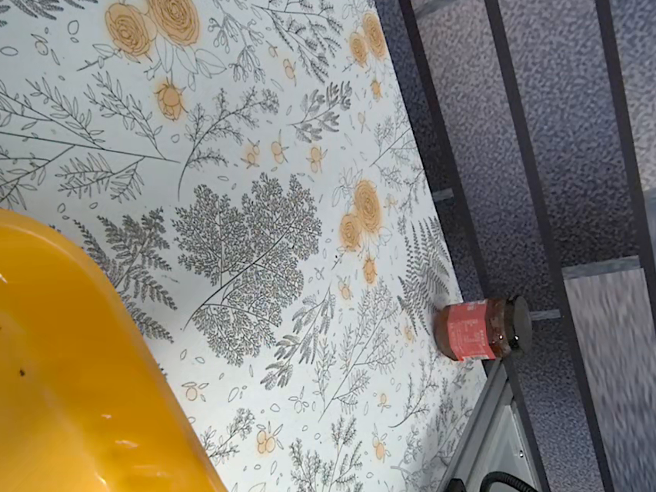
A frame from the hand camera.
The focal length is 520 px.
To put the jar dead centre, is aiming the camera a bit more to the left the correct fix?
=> no
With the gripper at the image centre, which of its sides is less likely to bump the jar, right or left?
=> left
